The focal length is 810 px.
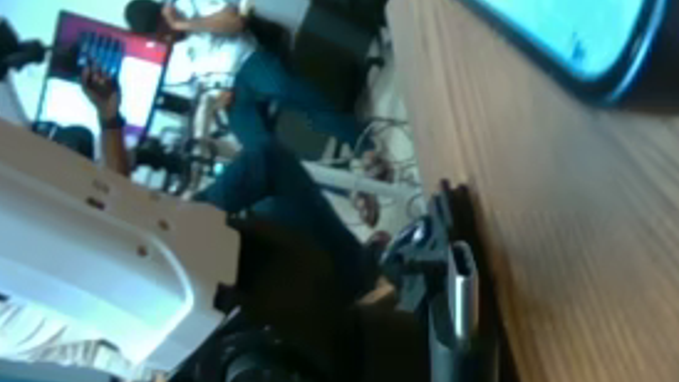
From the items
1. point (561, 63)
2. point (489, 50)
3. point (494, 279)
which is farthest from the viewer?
point (489, 50)

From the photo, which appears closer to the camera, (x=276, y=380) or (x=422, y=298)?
(x=276, y=380)

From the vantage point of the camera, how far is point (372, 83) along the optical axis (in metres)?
3.930

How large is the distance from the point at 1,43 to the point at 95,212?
263.5 centimetres

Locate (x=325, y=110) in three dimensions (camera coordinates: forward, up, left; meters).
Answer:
(3.729, 0.367, 0.047)

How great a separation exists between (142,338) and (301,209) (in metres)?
1.856

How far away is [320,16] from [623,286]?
391.6 cm

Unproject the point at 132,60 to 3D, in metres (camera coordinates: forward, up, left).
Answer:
(3.230, 0.496, 0.765)

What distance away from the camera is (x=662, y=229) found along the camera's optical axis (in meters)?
0.338

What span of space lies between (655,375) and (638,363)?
0.013 m

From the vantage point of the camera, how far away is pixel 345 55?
4050 mm

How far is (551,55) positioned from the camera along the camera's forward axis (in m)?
0.065

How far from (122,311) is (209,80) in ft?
11.322

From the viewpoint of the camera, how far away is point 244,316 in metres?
0.358

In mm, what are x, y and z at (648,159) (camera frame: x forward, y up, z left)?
(361, 15, -145)

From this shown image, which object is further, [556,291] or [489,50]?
[489,50]

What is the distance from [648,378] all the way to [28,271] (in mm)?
255

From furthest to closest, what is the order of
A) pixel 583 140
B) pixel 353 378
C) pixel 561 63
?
pixel 583 140, pixel 353 378, pixel 561 63

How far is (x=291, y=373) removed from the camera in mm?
373

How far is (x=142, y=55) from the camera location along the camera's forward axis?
324.1cm

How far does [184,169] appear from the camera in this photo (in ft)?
10.099

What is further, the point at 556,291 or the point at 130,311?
the point at 556,291

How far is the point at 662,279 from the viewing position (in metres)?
0.329
